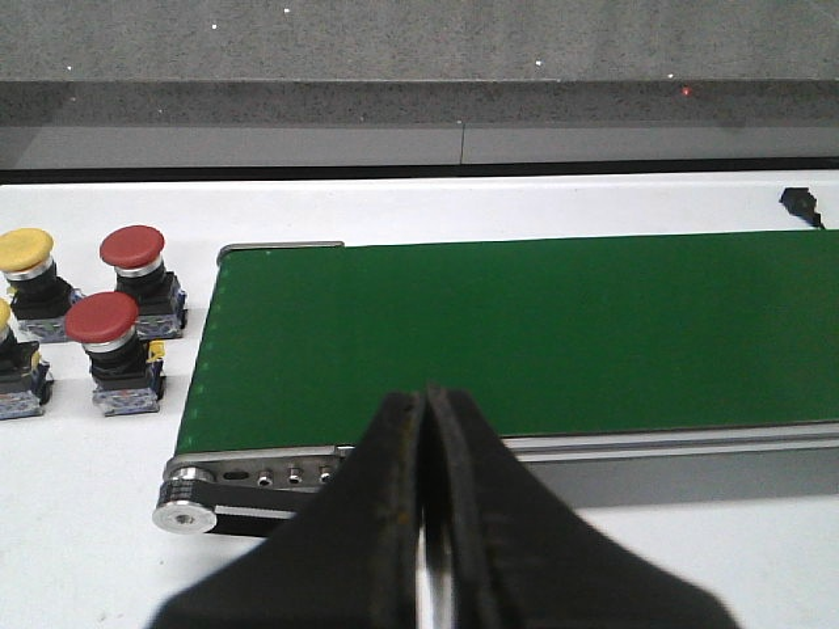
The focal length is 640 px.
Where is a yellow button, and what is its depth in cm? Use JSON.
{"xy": [24, 248], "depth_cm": 39.6}
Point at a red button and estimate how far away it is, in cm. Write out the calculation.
Location: (100, 317)
Endpoints: (66, 317), (135, 317)
Size in the image = 135 - 66 = 69 px
True size ≈ 3.6 cm
Distance from the camera = focal length · true size / size in the image = 640 · 3.6 / 69 = 33.4 cm
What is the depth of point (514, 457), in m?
0.092
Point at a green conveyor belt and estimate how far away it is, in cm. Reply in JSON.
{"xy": [633, 333], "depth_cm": 36.2}
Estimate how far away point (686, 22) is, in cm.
62.6
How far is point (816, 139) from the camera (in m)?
0.599
